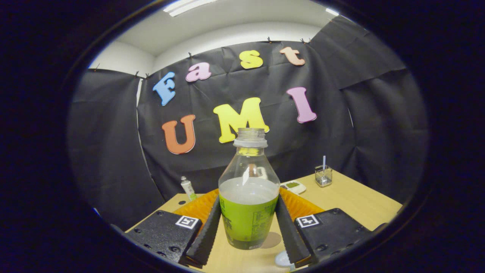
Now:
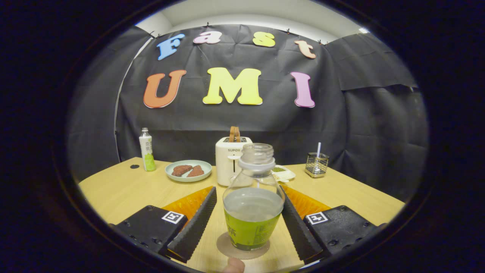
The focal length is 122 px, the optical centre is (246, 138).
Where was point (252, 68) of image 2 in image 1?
[251, 97]
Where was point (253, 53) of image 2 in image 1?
[247, 80]
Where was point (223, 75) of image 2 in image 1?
[228, 112]
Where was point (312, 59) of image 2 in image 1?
[302, 66]
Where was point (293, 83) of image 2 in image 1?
[292, 101]
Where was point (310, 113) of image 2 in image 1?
[314, 123]
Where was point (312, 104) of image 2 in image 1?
[314, 117]
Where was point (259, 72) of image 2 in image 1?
[258, 99]
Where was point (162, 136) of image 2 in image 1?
[195, 173]
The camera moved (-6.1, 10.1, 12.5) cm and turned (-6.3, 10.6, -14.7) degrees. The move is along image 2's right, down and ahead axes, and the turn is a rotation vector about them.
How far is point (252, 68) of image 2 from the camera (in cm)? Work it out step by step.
In image 1: (251, 97)
Lens distortion: too large to triangulate
Estimated depth ≈ 65.0 cm
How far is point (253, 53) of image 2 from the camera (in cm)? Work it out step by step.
In image 1: (247, 80)
Lens distortion: too large to triangulate
Estimated depth ≈ 64.6 cm
